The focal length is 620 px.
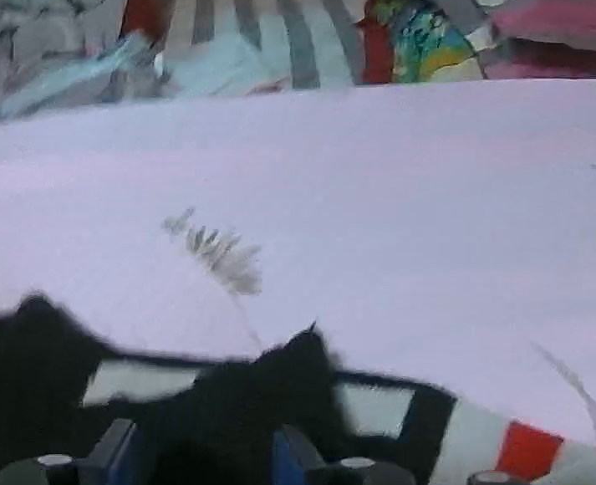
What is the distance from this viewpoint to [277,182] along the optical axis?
11.83 inches

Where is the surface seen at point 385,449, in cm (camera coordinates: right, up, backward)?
(2.8, -6.2, -18.1)

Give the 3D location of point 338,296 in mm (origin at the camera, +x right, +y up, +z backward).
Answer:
(16, -21, -242)

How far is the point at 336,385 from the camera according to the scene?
19.7cm

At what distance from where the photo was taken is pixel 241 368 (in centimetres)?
20.3

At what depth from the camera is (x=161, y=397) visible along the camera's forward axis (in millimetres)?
200

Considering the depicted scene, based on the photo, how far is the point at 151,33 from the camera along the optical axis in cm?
119.4

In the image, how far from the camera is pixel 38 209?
295 mm

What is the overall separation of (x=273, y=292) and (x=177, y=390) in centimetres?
6.1

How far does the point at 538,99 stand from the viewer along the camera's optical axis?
35.5 cm

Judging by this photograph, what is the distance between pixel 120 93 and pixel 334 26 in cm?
57.5

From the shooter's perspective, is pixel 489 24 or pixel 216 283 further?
pixel 489 24

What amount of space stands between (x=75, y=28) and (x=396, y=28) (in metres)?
0.609

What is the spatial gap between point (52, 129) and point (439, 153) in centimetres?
23.0

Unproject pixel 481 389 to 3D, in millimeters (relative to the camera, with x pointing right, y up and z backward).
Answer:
(64, -49, -205)

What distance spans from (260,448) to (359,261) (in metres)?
0.104

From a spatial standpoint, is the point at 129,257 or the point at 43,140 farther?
the point at 43,140

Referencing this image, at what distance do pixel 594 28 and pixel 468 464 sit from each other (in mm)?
723

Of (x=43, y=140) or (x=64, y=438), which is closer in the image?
(x=64, y=438)

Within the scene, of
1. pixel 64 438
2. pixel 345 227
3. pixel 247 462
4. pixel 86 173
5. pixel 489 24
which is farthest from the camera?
pixel 489 24

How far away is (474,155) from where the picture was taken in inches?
12.28

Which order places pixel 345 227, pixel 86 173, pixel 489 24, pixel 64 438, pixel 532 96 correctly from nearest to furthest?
1. pixel 64 438
2. pixel 345 227
3. pixel 86 173
4. pixel 532 96
5. pixel 489 24

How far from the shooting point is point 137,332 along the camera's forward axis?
0.751 ft
